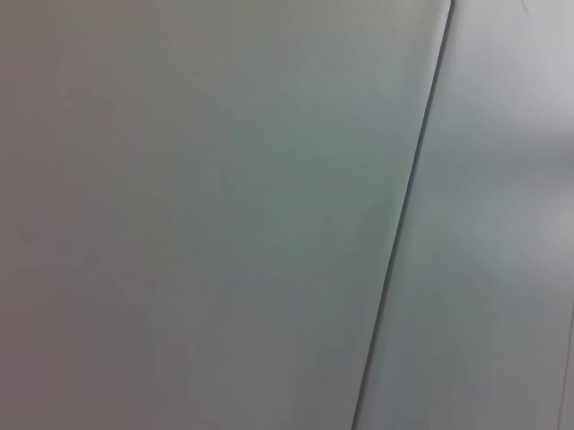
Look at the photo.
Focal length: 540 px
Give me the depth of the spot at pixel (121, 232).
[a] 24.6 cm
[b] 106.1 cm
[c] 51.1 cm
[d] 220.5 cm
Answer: [a] 24.6 cm
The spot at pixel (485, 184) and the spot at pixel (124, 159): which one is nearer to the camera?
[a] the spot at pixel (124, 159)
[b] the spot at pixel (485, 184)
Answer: [a] the spot at pixel (124, 159)
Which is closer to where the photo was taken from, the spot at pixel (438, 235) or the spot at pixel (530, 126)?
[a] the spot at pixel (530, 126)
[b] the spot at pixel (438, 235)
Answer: [b] the spot at pixel (438, 235)
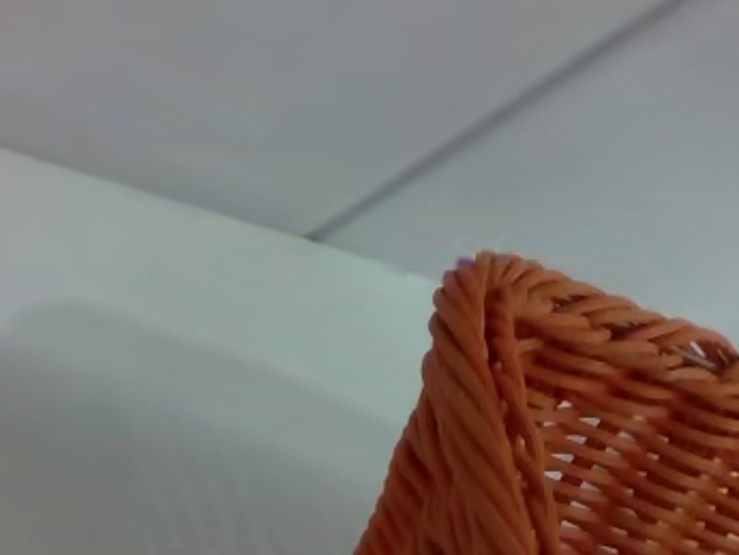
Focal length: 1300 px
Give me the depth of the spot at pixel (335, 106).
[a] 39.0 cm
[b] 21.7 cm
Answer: [a] 39.0 cm
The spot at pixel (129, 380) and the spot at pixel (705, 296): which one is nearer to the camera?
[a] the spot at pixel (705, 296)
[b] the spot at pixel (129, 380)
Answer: [b] the spot at pixel (129, 380)
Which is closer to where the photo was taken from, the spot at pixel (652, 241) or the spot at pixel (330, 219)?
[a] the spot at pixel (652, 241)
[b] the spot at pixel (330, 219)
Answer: [b] the spot at pixel (330, 219)
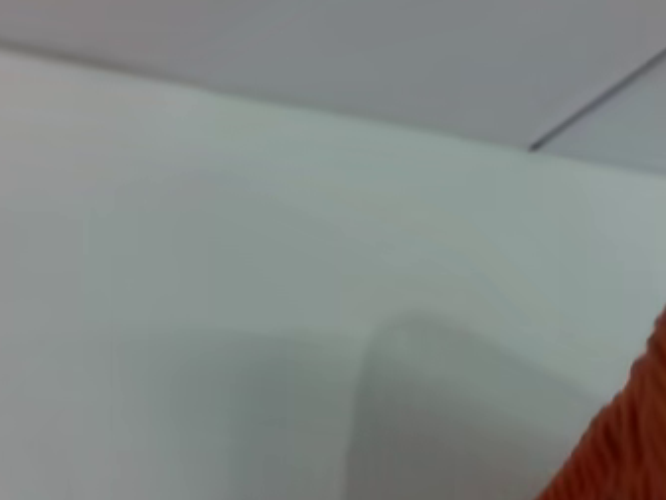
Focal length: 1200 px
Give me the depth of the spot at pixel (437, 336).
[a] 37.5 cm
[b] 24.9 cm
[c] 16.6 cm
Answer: [a] 37.5 cm
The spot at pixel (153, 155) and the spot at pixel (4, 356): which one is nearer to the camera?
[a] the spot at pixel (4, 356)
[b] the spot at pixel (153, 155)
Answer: [a] the spot at pixel (4, 356)
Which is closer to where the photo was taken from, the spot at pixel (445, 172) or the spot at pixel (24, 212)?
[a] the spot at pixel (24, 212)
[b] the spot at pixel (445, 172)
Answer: [a] the spot at pixel (24, 212)
